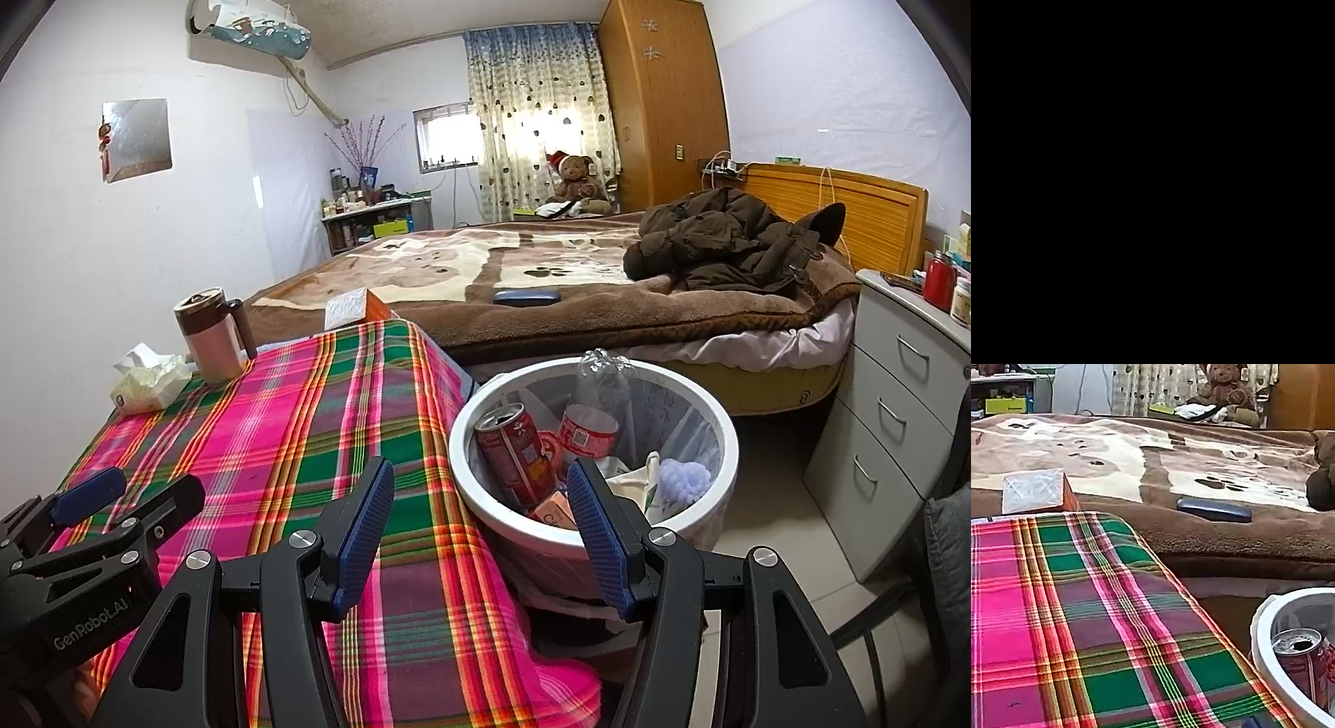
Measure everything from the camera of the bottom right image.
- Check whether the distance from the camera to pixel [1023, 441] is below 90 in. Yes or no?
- Yes.
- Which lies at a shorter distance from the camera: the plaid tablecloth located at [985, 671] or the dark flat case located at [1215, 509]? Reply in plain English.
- Should be the plaid tablecloth.
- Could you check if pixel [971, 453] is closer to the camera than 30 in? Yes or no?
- No.
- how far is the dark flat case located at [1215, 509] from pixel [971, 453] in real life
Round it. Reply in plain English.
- Straight line: 27 in.
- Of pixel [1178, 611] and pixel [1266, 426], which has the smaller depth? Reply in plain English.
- I'd say pixel [1178, 611].
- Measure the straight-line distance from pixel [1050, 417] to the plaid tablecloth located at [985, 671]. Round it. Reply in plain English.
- Roughly 70 in in a straight line.
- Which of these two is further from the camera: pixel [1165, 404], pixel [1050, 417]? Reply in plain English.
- Pixel [1165, 404] is farther.
